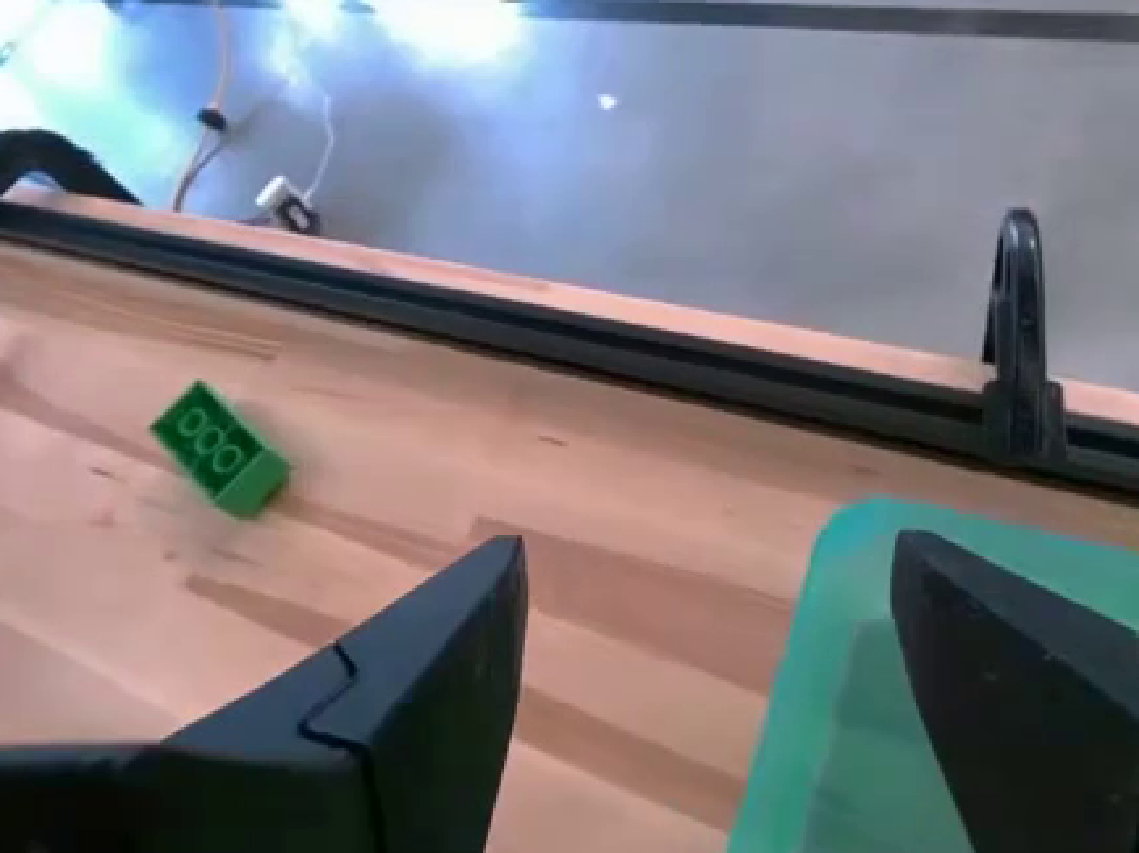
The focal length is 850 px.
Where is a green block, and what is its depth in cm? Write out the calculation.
Location: (240, 471)
Edges: (194, 479), (247, 425)
Apparent span = √((247 - 194)² + (479 - 425)²) = 76 px
Real span ≈ 3.3 cm
Distance = focal length · real span / apparent span = 850 · 3.3 / 76 = 36.9 cm
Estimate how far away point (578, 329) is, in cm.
36.6
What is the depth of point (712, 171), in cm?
162.8
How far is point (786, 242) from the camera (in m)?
1.495
